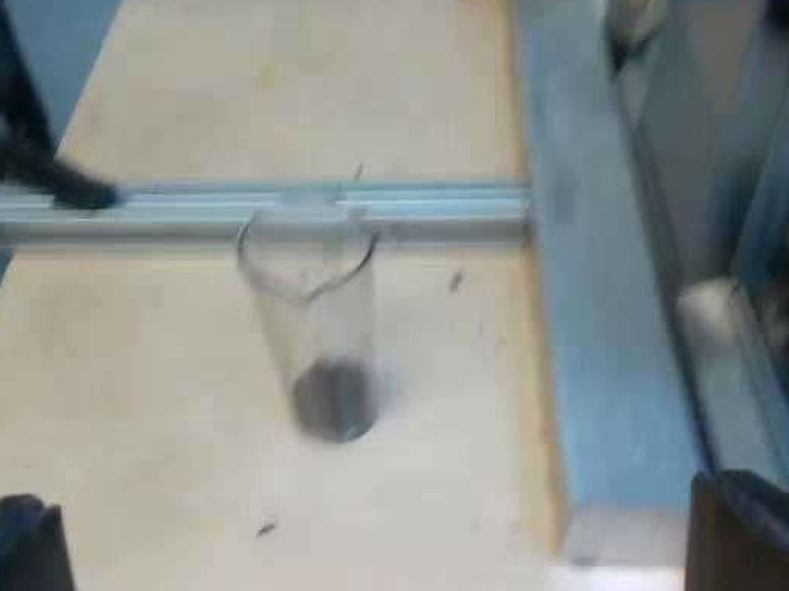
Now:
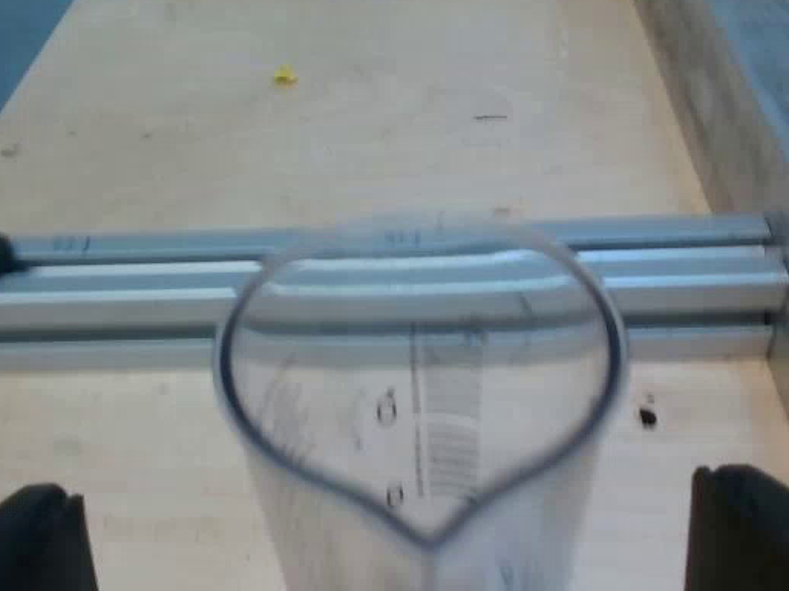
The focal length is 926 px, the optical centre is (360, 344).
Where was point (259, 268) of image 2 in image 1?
[254, 204]
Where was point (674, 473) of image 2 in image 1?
[464, 313]
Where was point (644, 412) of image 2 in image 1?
[455, 283]
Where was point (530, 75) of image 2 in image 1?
[426, 74]
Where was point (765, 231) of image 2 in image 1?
[522, 188]
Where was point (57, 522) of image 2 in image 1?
on the gripper
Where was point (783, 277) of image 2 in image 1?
[524, 214]
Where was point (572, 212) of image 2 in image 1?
[437, 169]
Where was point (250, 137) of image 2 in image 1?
[246, 114]
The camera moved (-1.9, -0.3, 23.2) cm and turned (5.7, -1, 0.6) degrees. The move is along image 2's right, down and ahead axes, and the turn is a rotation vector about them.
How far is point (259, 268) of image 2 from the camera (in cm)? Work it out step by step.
Match in image 1: (254, 204)
Lens distortion: small
Without the rotation = (254, 204) rotated by (-5.7, 1, -0.6) degrees = (270, 298)
Shift in y = 298 − 268 = 30 px
Pixels from centre = 298 − 344 = -46 px
Depth = (focal length × move down − pixels from centre × move ahead) ÷ shift = (926 × (-0.3) − (-46) × 23.2) ÷ 30 = (-277.8 − (-1067.2)) ÷ 30 = 789.4 ÷ 30 = 26.3 cm
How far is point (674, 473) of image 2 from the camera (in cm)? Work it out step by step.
Match in image 1: (464, 313)
Lens distortion: small
Without the rotation = (464, 313) rotated by (-5.7, 1, -0.6) degrees = (481, 404)
Shift in x = 481 − 674 = -193 px
Pixels from centre = 481 − 360 = 121 px
Depth = (focal length × move right − pixels from centre × move ahead) ÷ shift = (926 × (-1.9) − 121 × 23.2) ÷ (-193) = (-1759.4 − 2807.2) ÷ (-193) = -4566.6 ÷ (-193) = 23.7 cm
